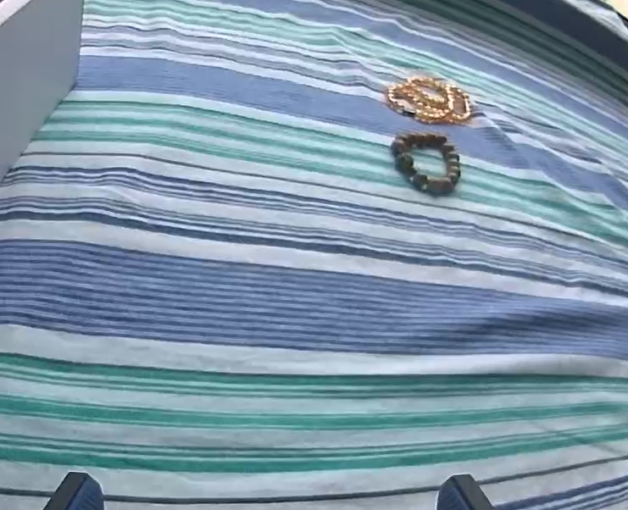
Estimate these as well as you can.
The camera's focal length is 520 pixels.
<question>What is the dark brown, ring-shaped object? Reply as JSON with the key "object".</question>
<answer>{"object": "beaded bracelet"}</answer>
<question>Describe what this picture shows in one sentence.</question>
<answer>A gold-coloured bunch of beaded bracelets and a dark brown beaded bracelet lie on a blue, green and white striped cloth, with two gripper tips at the bottom edge.</answer>
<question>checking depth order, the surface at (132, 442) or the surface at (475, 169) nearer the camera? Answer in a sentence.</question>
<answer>The surface at (132, 442) is closer to the camera.</answer>
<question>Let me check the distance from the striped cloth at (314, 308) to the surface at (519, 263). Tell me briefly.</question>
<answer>About 7.0 inches, straight-line.</answer>
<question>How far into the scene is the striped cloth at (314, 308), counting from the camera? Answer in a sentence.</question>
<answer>It's 10.9 inches away.</answer>
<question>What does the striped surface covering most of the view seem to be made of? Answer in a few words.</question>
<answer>Woven fabric</answer>
